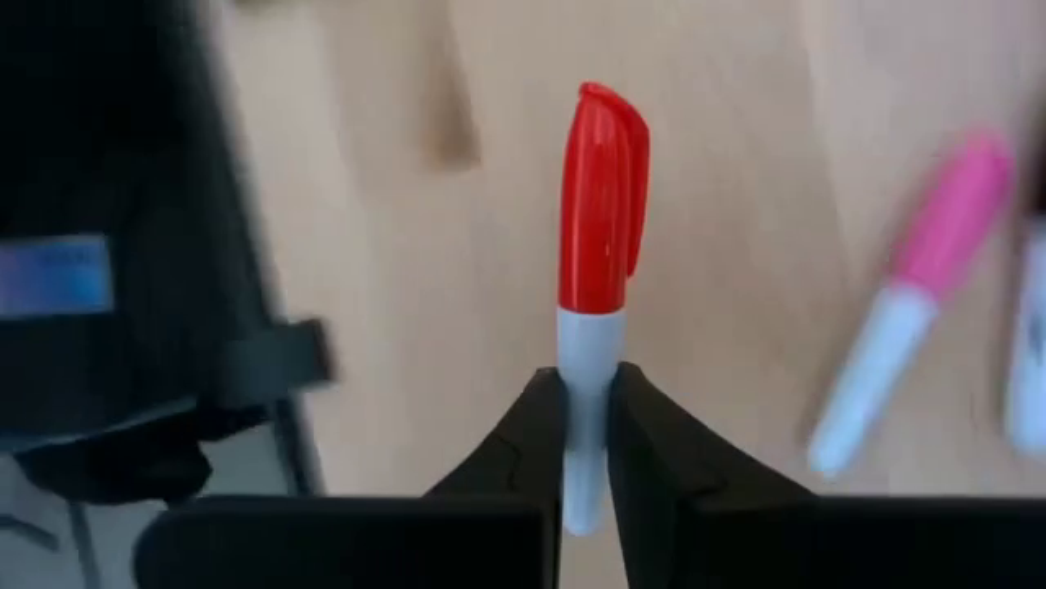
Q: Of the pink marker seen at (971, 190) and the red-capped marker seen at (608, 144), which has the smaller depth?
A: The red-capped marker
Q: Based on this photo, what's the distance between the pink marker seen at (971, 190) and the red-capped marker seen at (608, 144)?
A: 4 inches
